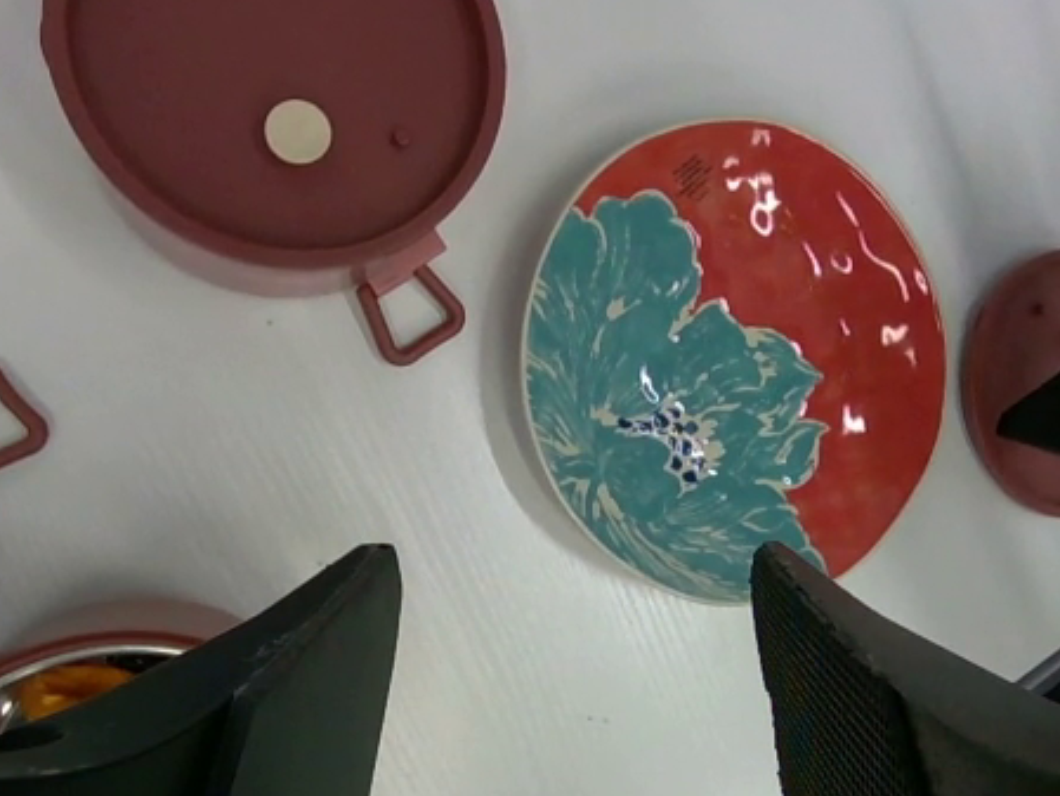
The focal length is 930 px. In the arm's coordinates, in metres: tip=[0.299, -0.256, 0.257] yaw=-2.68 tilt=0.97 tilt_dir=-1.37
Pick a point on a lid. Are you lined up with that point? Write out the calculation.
Lid: at (275, 50)
Going straight down, the gripper lands at: (367, 522)
Error right in the picture ≈ -0.042 m
Error up in the picture ≈ 0.157 m
Picture right, in the arm's axes = (cos(yaw), sin(yaw)) = (cos(-2.68), sin(-2.68)) = (-0.895, -0.445)
Picture up, in the arm's axes = (-sin(yaw), cos(yaw)) = (0.445, -0.895)
Move = error right × picture right + error up × picture up = -0.042 × (-0.895, -0.445) + 0.157 × (0.445, -0.895) = (0.107, -0.122) m
Goal = tip + move = (0.299, -0.256) + (0.107, -0.122) = (0.406, -0.378) m
Distance to move = √(0.107² + (-0.122)²) = 0.162 m
Lined up (within 0.02 m)? 0.162 ≥ 0.02, so no
